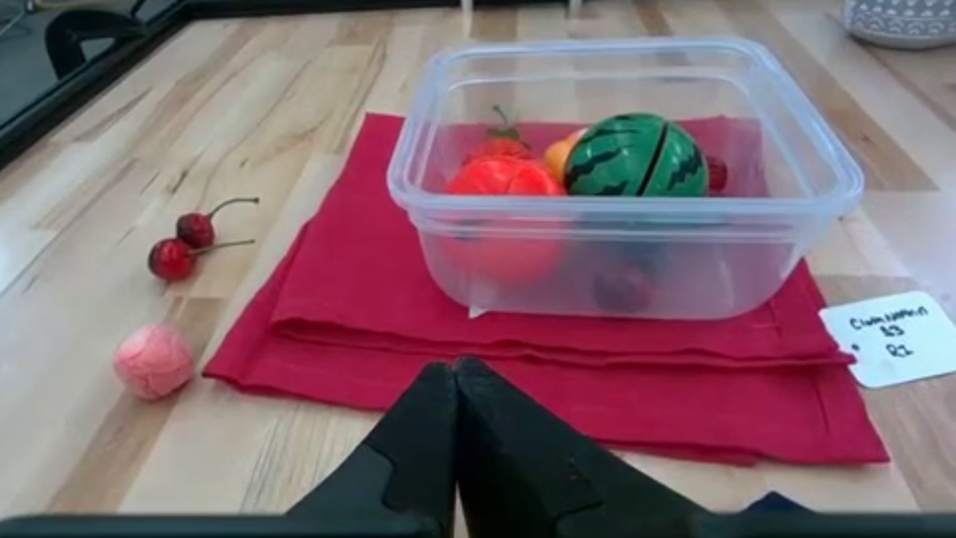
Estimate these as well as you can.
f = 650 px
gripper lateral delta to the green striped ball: Right by 9.3cm.
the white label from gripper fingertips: 24.0cm.
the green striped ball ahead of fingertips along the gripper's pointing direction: 17.4cm.
